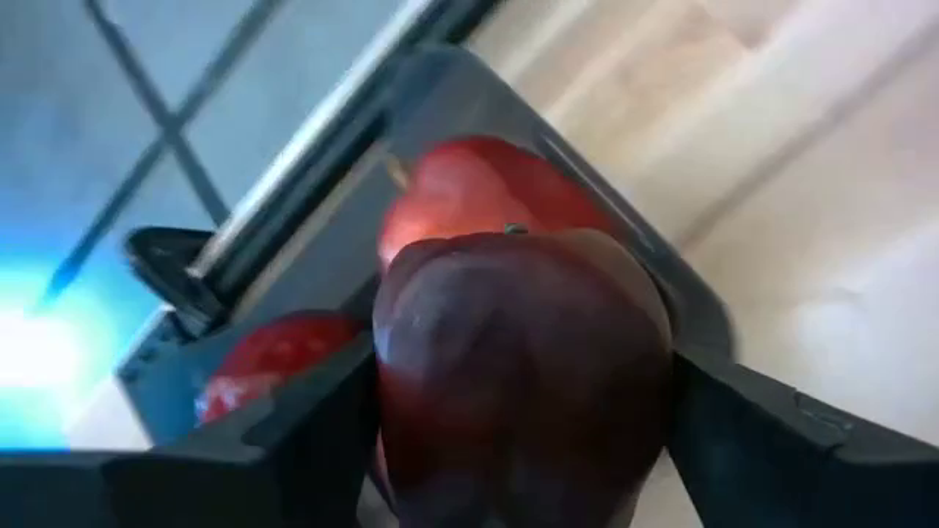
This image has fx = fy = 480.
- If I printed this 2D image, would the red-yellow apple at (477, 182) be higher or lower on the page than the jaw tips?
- Higher.
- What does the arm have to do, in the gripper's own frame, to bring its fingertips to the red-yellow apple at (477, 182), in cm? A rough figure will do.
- 1 cm left / 3 cm up / 6 cm forward.
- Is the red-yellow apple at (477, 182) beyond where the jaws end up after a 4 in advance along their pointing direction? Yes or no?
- No.
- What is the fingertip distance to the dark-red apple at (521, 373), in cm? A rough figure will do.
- 3 cm.
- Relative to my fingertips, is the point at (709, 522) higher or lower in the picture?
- Lower.
